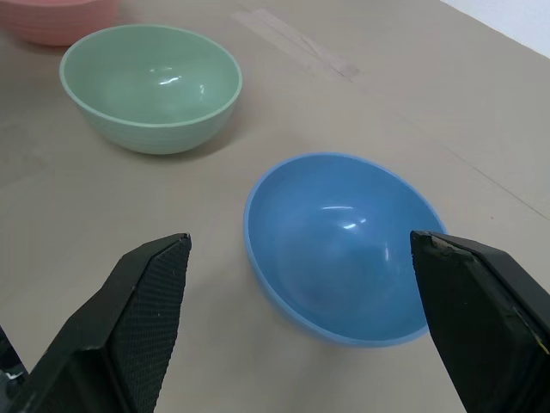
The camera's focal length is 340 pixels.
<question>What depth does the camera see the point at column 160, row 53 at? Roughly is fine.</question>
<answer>About 305 mm.</answer>
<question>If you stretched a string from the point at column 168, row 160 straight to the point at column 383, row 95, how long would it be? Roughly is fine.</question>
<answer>About 274 mm.</answer>
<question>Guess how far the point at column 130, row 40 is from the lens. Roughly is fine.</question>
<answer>About 285 mm.</answer>
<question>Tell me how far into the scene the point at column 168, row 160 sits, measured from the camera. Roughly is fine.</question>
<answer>About 272 mm.</answer>
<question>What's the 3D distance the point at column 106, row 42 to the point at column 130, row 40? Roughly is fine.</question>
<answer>About 20 mm.</answer>
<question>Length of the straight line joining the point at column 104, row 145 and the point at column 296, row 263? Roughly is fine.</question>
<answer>About 179 mm.</answer>
